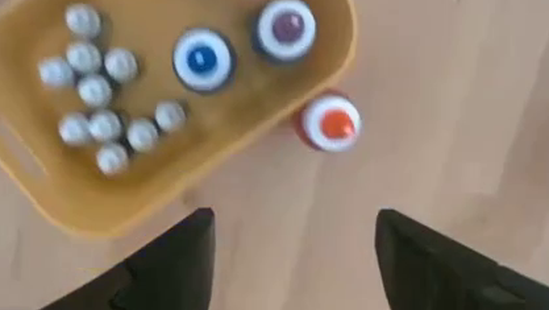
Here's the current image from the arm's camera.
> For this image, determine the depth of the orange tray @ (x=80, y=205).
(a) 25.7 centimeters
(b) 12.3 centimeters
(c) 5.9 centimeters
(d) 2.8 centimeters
(a) 25.7 centimeters
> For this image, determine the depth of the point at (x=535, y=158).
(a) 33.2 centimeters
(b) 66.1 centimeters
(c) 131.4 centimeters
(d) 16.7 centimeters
(a) 33.2 centimeters
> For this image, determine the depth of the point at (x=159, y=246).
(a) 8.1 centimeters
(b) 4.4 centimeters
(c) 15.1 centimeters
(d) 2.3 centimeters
(a) 8.1 centimeters
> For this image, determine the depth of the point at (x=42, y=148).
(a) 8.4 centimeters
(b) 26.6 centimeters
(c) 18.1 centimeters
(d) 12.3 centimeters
(b) 26.6 centimeters
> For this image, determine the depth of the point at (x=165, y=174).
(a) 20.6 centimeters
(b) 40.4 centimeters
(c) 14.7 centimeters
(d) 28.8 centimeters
(d) 28.8 centimeters
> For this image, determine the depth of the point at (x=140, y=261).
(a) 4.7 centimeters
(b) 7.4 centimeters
(b) 7.4 centimeters
